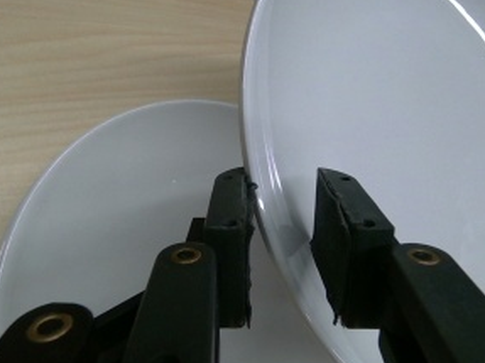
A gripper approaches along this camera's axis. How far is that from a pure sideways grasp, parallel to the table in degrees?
49°

